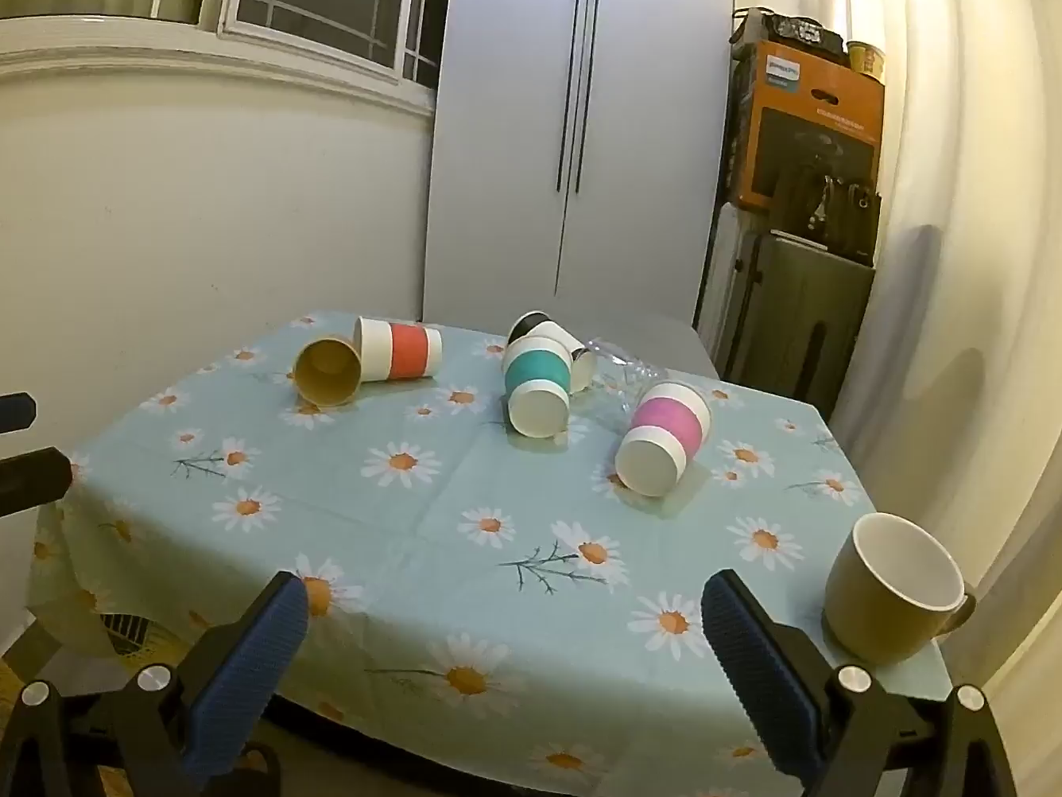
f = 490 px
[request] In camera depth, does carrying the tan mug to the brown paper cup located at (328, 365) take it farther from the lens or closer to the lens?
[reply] Farther
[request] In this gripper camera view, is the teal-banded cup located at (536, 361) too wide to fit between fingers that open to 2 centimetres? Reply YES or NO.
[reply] YES
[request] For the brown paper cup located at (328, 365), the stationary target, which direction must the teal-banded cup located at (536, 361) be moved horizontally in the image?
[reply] Left
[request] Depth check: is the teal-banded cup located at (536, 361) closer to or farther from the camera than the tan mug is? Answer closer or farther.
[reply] Farther
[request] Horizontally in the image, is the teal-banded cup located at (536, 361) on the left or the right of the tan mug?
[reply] Left
